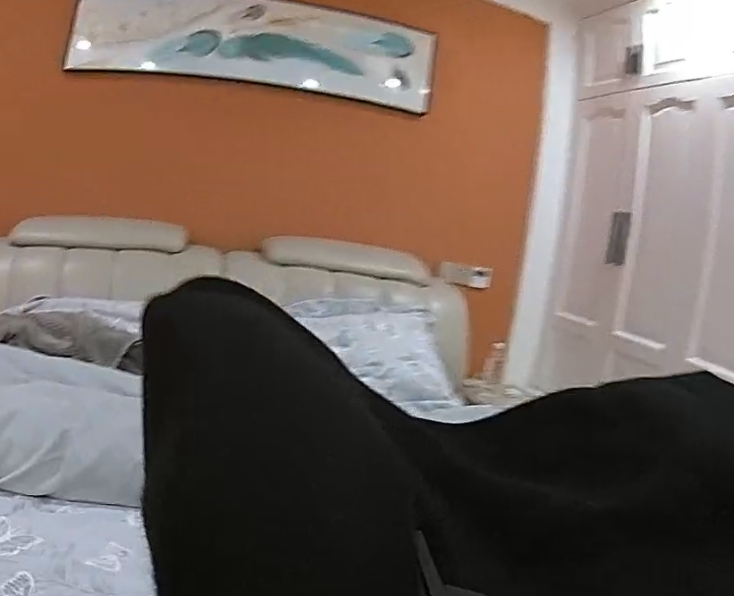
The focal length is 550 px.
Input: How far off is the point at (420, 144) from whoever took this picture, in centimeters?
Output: Approximately 224.2 cm.
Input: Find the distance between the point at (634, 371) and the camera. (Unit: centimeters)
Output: Approximately 193.9 cm.
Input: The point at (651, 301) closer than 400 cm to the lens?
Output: Yes.
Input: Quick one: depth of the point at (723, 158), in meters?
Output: Approximately 1.609 m.
